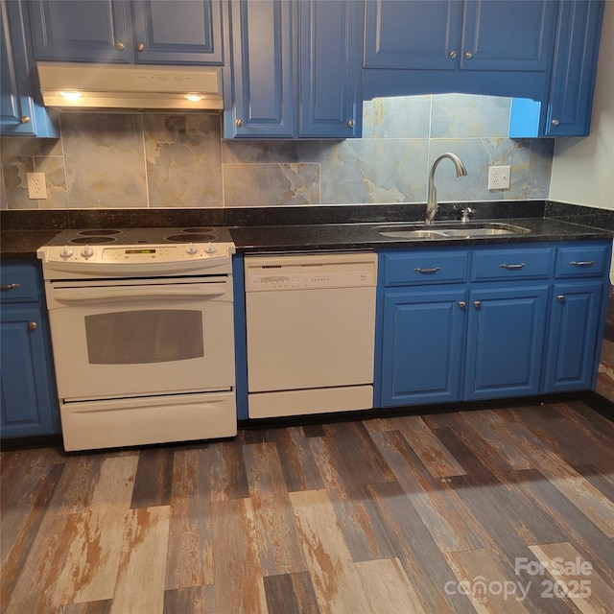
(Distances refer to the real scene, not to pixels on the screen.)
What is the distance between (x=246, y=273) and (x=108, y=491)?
1.03 metres

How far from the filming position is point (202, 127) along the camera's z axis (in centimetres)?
300

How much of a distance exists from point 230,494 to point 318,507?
1.15ft

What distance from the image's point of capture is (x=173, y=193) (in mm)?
3053

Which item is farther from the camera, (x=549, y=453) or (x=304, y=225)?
(x=304, y=225)

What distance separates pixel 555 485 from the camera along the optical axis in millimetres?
2412

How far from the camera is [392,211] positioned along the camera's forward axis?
10.7ft

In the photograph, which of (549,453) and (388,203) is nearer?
(549,453)

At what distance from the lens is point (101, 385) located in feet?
8.46

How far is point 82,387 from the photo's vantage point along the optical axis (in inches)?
101

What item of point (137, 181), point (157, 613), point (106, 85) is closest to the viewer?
point (157, 613)

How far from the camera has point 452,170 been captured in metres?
3.31

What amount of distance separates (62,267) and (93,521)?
3.20ft

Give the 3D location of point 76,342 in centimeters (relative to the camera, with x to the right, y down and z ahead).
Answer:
(-95, 14, 252)

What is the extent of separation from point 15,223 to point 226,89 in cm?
120

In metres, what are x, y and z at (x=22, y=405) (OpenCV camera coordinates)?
(-1.21, 0.42, 2.60)

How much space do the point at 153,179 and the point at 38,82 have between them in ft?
2.23

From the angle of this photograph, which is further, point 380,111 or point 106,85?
point 380,111

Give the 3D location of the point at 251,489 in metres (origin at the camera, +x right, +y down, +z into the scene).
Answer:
(-0.22, 0.72, 2.39)

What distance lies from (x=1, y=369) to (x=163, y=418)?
696mm

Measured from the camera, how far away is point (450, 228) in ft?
10.7

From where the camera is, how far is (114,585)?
6.16ft

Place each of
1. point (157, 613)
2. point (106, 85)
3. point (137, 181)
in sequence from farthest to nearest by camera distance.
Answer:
point (137, 181)
point (106, 85)
point (157, 613)
